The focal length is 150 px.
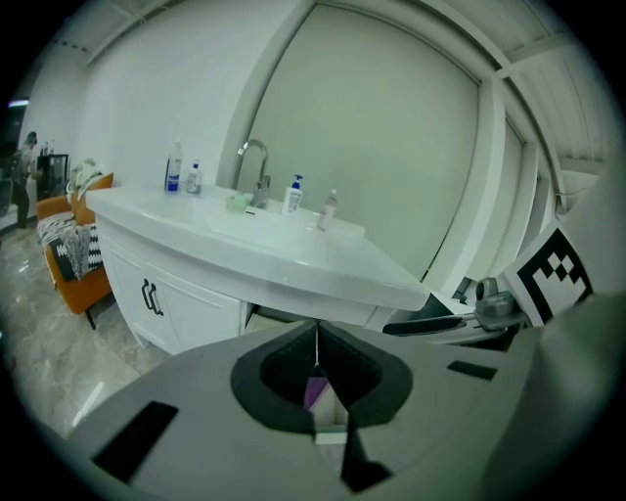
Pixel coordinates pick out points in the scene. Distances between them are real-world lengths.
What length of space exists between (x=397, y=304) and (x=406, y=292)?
30mm

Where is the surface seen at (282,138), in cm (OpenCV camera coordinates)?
(-17.8, -61.1, 69.4)

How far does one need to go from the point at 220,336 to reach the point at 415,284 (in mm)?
500

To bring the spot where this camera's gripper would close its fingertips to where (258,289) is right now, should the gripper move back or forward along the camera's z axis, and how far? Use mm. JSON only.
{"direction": "forward", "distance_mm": 163}

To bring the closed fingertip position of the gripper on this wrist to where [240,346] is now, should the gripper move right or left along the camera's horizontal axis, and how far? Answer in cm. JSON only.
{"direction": "left", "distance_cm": 4.5}

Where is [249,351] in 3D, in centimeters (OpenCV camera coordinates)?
(-3.0, 4.7, 5.7)

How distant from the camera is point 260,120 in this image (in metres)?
0.650

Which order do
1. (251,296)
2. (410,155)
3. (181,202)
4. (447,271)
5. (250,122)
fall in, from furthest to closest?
1. (447,271)
2. (410,155)
3. (250,122)
4. (181,202)
5. (251,296)

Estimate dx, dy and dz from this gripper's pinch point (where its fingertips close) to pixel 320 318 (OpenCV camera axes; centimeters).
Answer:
(0.5, 9.8, 19.3)

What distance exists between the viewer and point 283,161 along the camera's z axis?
0.741 m

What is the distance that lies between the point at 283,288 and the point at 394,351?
240 millimetres

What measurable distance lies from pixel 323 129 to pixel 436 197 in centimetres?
86.3

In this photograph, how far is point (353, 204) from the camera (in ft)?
2.731

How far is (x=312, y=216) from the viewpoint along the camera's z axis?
0.656m

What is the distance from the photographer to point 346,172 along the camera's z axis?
2.520 ft

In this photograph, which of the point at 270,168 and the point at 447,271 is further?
the point at 447,271

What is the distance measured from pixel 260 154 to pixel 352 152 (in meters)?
0.515

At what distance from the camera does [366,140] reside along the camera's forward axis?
2.300 ft

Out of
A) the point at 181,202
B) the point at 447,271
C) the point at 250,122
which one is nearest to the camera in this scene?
the point at 181,202

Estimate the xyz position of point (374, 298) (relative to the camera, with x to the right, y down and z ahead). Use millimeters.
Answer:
(105, 88, 242)

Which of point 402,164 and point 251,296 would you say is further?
point 402,164

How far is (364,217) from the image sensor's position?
86.1 centimetres

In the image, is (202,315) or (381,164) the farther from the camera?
(381,164)

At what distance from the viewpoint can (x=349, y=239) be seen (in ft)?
1.889

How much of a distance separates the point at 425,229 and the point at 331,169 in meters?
0.776

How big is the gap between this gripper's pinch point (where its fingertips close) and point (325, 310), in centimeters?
20.0

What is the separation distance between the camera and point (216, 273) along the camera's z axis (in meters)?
0.260
